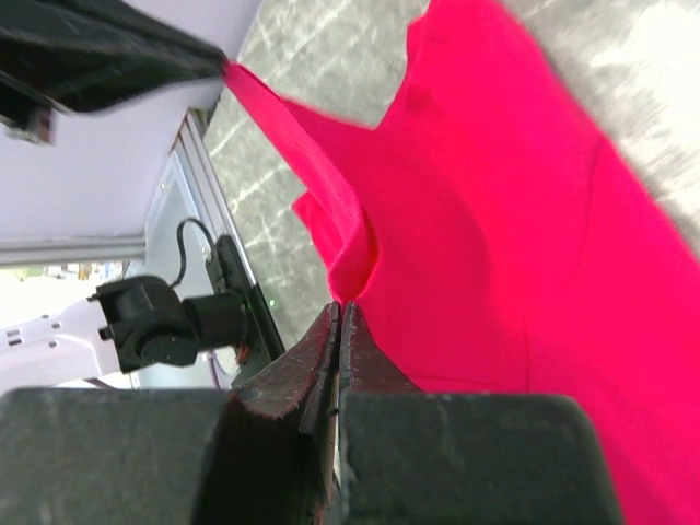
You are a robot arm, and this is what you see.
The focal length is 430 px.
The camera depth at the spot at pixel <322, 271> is 402 mm.
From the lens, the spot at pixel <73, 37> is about 174 mm away.
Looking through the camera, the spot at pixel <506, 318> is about 258 mm away.
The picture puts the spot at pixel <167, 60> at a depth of 196 mm.
